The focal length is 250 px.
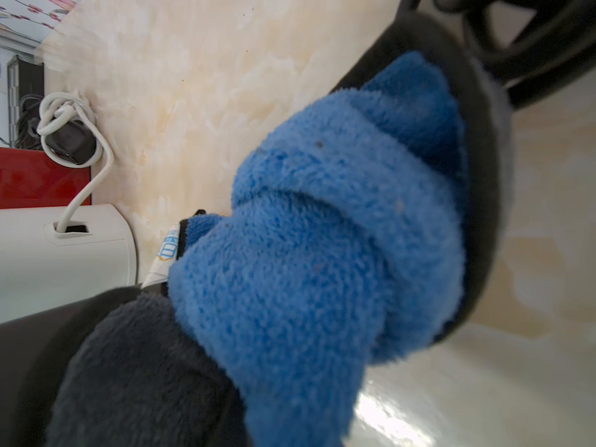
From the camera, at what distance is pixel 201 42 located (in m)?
0.16

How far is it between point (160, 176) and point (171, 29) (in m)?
0.11

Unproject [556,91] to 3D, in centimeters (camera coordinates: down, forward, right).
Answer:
(-3.5, 7.8, 7.2)

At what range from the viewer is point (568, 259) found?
0.08 m

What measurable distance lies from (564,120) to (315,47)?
0.303 feet

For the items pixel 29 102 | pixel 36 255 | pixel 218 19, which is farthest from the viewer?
pixel 29 102

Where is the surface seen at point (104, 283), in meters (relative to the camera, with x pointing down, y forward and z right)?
(0.053, 0.220, -0.184)

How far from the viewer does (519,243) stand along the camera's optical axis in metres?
0.09

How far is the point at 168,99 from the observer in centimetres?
19.1

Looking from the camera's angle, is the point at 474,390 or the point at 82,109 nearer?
the point at 474,390

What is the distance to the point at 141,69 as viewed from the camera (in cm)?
21.4

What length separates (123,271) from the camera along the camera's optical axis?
233mm

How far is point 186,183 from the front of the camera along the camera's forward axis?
7.27 inches

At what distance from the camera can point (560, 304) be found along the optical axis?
0.271ft

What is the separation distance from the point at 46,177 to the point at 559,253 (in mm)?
441

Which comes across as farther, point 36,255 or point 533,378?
point 36,255

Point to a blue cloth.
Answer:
(328, 232)

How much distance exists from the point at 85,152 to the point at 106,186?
43 millimetres
